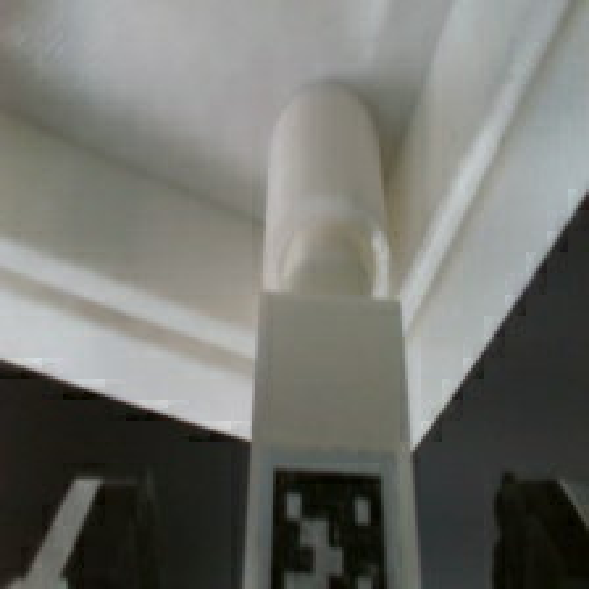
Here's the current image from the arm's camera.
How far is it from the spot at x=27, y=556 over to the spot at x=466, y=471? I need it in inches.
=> 10.4
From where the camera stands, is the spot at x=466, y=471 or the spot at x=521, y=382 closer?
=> spot at x=521, y=382
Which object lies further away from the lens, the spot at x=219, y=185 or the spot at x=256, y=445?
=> spot at x=219, y=185
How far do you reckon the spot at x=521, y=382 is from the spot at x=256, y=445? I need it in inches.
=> 5.4
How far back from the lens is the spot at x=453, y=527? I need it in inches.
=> 9.2
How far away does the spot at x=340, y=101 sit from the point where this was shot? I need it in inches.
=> 4.4
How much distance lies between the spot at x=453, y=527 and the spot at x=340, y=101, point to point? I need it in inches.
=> 7.0
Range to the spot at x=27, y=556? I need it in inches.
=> 10.4
